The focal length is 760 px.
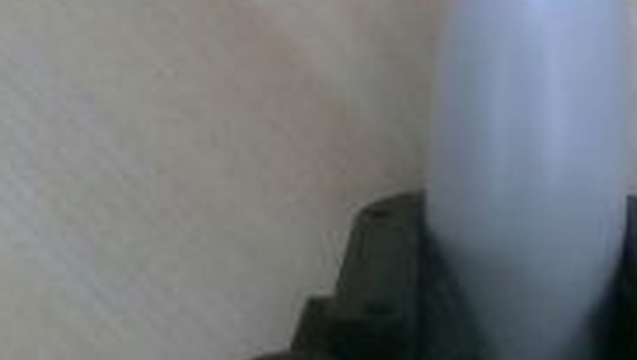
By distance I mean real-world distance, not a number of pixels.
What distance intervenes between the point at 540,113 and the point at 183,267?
0.069m

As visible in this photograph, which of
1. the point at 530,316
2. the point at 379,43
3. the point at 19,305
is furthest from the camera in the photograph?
the point at 19,305

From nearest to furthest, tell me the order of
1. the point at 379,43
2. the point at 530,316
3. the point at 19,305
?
the point at 530,316, the point at 379,43, the point at 19,305

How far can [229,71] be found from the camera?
11.4 centimetres

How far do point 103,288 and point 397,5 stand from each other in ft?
0.210

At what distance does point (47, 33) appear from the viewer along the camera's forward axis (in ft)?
0.387

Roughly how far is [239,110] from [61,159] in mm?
29

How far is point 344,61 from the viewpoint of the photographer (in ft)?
0.364

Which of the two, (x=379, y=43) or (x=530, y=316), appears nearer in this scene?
(x=530, y=316)

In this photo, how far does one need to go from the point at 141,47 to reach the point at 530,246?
6.7 centimetres

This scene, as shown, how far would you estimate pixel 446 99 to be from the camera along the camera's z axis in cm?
7.9

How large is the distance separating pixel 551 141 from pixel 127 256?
0.075 meters

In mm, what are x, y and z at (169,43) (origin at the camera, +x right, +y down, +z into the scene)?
(-21, -20, 115)

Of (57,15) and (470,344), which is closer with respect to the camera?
(470,344)

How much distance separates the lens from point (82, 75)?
0.389 ft

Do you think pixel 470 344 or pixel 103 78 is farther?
pixel 103 78

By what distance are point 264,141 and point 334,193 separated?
13 millimetres

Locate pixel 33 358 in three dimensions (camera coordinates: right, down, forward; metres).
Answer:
(-0.046, 0.029, 0.132)

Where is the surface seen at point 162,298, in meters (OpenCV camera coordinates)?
(-0.024, 0.019, 0.125)

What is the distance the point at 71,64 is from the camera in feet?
0.389

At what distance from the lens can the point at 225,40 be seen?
0.113 metres

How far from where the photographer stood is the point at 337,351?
0.234 ft

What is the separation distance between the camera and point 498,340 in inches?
3.10
